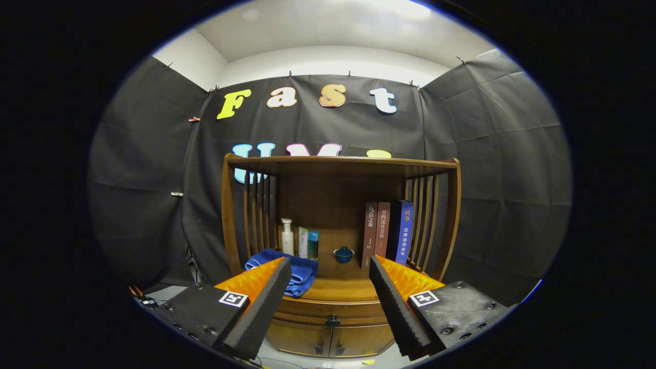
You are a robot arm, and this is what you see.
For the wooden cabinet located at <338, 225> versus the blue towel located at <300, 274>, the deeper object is the wooden cabinet.
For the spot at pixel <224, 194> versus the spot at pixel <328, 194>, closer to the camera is the spot at pixel <224, 194>.
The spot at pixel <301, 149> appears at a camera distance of 1.09 m.
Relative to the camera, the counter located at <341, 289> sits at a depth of 0.39 m.
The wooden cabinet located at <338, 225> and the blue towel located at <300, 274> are 0.33 m apart.
